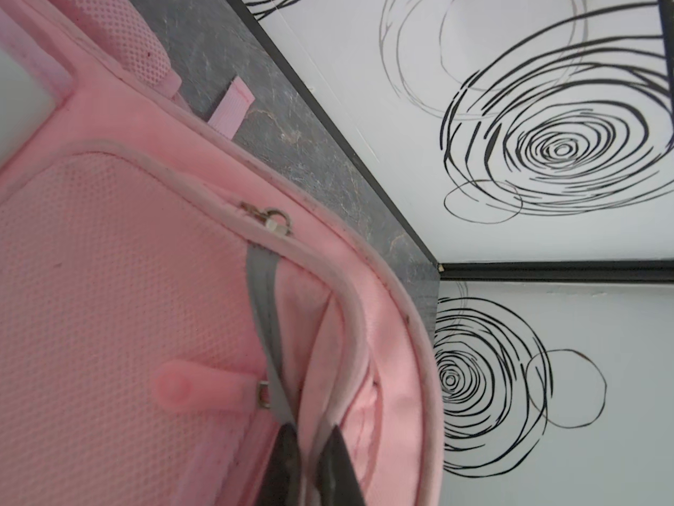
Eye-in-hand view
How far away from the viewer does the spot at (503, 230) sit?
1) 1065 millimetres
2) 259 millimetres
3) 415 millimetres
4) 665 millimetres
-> 4
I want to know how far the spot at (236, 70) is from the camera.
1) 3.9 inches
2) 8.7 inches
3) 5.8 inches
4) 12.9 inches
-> 4
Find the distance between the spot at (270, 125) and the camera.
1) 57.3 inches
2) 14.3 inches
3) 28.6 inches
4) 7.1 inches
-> 2
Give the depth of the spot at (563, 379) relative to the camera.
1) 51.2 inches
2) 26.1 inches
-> 2
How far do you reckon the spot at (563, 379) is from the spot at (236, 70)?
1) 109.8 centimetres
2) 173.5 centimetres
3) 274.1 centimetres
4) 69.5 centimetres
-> 4
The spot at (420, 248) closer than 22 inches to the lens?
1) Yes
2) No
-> 2
